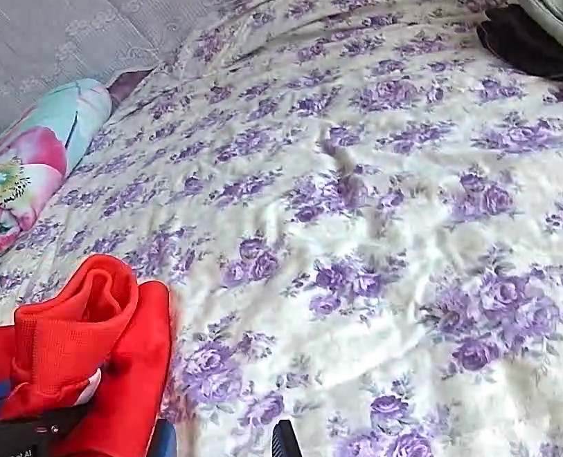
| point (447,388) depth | 16.7 cm. |
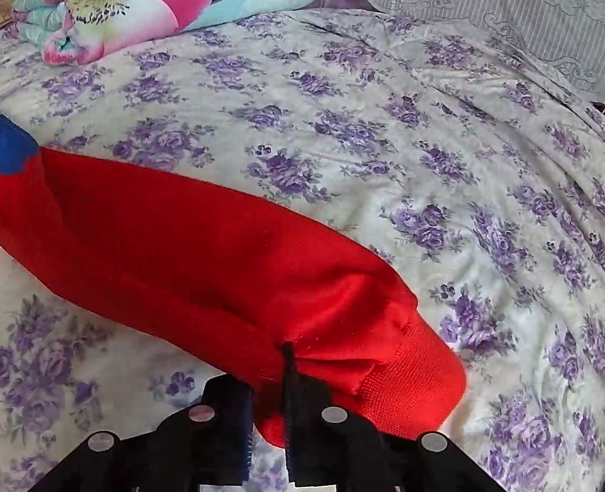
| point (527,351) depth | 17.7 cm. |
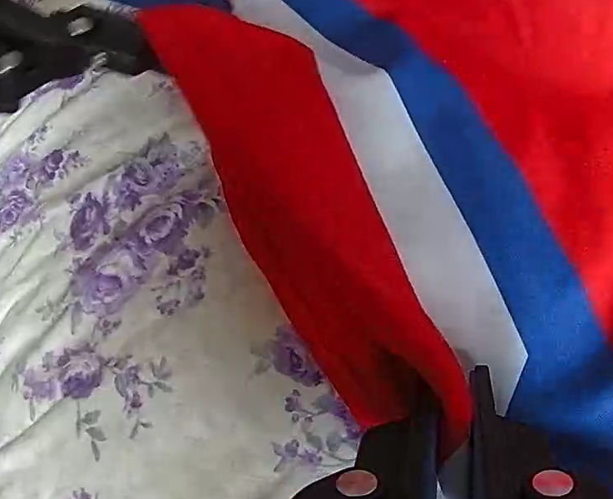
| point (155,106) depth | 20.1 cm. |
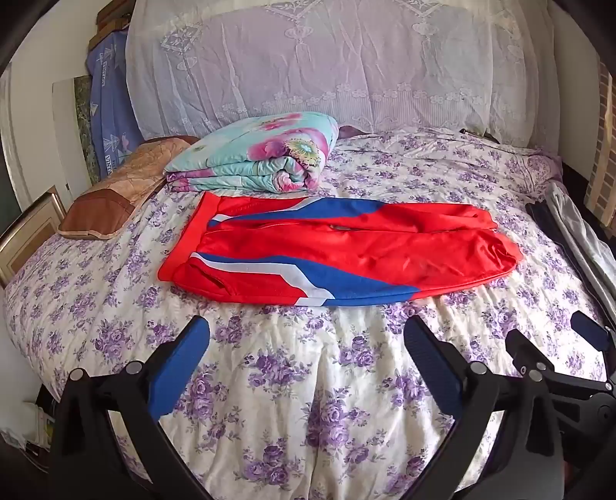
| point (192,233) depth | 39.0 cm. |
